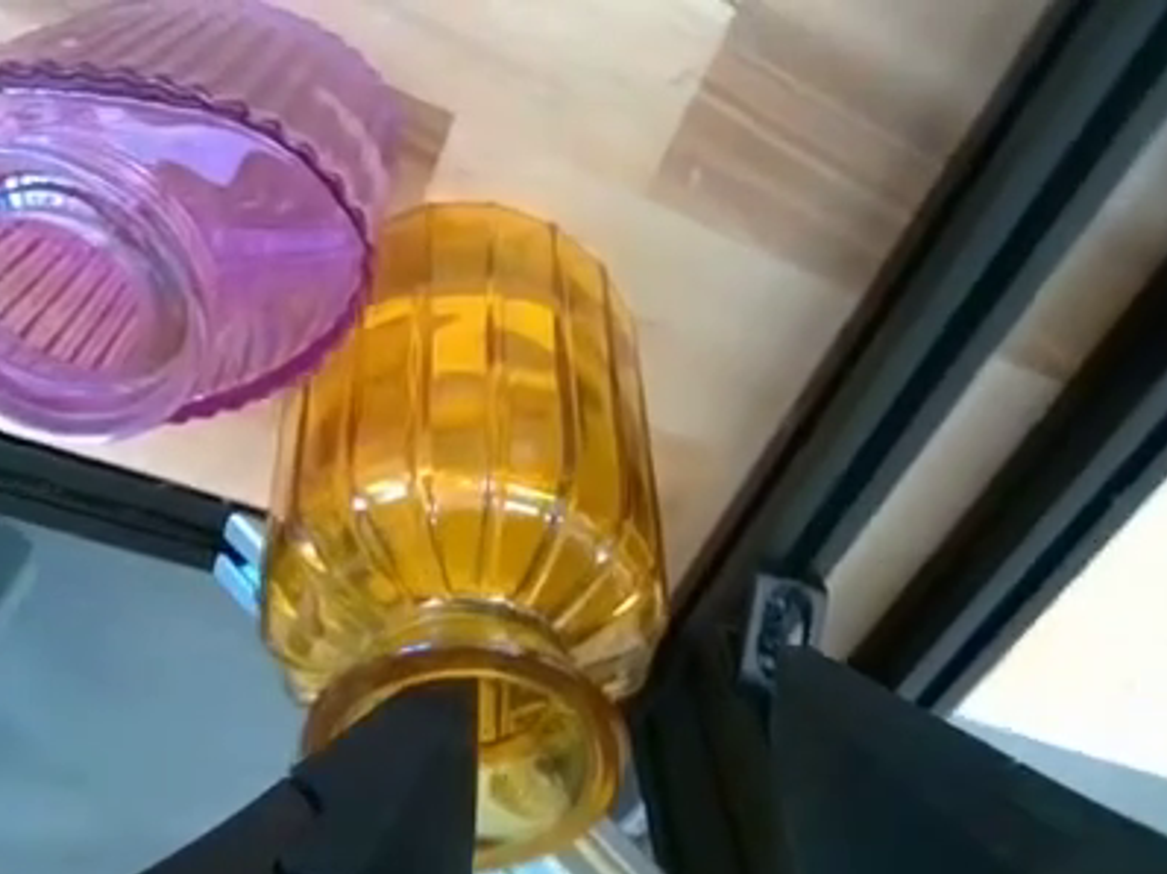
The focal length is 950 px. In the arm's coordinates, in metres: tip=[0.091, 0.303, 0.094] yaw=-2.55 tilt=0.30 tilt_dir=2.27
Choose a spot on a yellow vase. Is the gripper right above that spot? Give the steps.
Yellow vase: pixel (458, 467)
Spot straight below the gripper: (617, 621)
Error right in the picture: about -0.019 m
Error up in the picture: about 0.017 m
Picture right, in the arm's axes = (cos(yaw), sin(yaw)) = (cos(-2.55), sin(-2.55)) = (-0.830, -0.558)
Picture up, in the arm's axes = (-sin(yaw), cos(yaw)) = (0.558, -0.830)
Move = error right * picture right + error up * picture up = -0.019 * (-0.830, -0.558) + 0.017 * (0.558, -0.830) = (0.025, -0.004) m
Goal = tip + move = (0.091, 0.303) + (0.025, -0.004) = (0.116, 0.299) m
Length of the move = sqrt(0.025^2 + (-0.004)^2) = 0.025 m
Lined up (within 0.02 m)? 0.025 >= 0.02, so no
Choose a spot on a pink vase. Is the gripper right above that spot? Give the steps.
Pink vase: pixel (83, 250)
Spot straight below the gripper: (617, 621)
Error right in the picture: about -0.062 m
Error up in the picture: about 0.039 m
Picture right, in the arm's axes = (cos(yaw), sin(yaw)) = (cos(-2.55), sin(-2.55)) = (-0.830, -0.558)
Picture up, in the arm's axes = (-sin(yaw), cos(yaw)) = (0.558, -0.830)
Move = error right * picture right + error up * picture up = -0.062 * (-0.830, -0.558) + 0.039 * (0.558, -0.830) = (0.073, 0.002) m
Goal = tip + move = (0.091, 0.303) + (0.073, 0.002) = (0.164, 0.305) m
Length of the move = sqrt(0.073^2 + 0.002^2) = 0.073 m
Lined up (within 0.02 m)? 0.073 >= 0.02, so no
